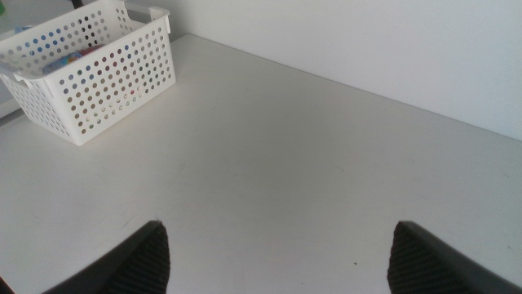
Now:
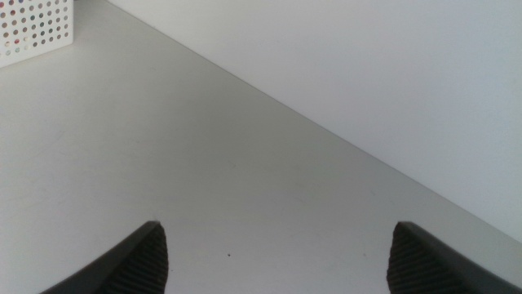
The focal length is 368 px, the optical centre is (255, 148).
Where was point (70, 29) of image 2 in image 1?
[172, 71]
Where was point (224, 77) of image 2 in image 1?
[317, 81]
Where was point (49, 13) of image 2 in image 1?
[153, 61]
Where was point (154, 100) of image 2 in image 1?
[255, 119]
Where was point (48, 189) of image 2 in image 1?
[181, 218]
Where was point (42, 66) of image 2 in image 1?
[155, 109]
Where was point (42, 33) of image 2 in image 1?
[151, 79]
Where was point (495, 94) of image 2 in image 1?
out of view
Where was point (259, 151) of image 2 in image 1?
[368, 150]
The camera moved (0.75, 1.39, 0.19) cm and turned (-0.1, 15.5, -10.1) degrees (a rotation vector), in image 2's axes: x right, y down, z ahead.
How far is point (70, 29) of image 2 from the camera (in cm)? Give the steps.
In image 1: (172, 71)
Lens distortion: small
Without the rotation = (172, 71) rotated by (0.1, -15.5, 10.1) degrees = (75, 38)
Disparity in y = 38 − 29 = 9 px, too small to triangulate
Depth by eye ≈ 67.1 cm
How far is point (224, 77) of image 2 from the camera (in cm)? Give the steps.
In image 1: (317, 81)
Lens distortion: small
Without the rotation = (317, 81) rotated by (0.1, -15.5, 10.1) degrees = (228, 84)
Disparity in y = 84 − 77 = 7 px, too small to triangulate
Depth by eye ≈ 76.1 cm
